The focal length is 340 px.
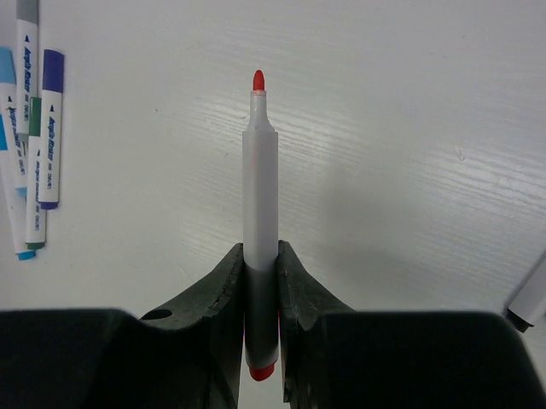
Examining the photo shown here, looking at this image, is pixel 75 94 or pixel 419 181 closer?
pixel 419 181

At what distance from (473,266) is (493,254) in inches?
0.46

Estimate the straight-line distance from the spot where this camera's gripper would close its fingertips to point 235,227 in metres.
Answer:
0.074

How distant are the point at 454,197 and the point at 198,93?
16.8cm

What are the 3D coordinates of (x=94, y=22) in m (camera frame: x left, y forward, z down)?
(0.133, 0.245, -0.136)

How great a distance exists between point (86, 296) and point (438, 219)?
0.259 metres

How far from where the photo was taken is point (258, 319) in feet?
0.385

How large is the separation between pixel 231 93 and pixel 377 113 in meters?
0.092

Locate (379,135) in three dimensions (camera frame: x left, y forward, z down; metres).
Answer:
(-0.059, 0.190, -0.041)

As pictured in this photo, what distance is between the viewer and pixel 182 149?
0.751 feet

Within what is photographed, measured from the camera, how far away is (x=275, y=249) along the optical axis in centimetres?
12.0

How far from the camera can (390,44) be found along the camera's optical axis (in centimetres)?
18.5

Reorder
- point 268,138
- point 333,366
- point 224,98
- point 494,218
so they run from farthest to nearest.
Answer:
point 224,98
point 494,218
point 268,138
point 333,366

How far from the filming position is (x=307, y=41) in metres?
0.199

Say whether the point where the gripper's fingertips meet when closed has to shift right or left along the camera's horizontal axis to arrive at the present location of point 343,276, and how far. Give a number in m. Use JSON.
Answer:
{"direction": "right", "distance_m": 0.046}

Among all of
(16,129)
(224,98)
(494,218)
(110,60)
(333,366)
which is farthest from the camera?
(16,129)

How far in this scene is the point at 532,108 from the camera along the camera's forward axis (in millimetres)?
166

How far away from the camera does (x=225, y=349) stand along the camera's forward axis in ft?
0.257

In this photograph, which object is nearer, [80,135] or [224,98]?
[224,98]

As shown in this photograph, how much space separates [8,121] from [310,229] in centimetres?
25.8

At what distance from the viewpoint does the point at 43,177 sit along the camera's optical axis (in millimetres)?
259

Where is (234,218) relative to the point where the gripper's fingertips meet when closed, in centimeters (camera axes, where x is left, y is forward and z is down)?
(2.1, 7.1, -1.2)

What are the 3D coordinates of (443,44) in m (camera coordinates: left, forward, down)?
(-0.089, 0.177, -0.086)

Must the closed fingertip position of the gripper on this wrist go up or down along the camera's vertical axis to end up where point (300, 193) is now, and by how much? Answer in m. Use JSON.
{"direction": "up", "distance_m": 0.027}

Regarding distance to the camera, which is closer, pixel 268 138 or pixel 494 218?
pixel 268 138

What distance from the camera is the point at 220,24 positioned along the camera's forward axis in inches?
8.46
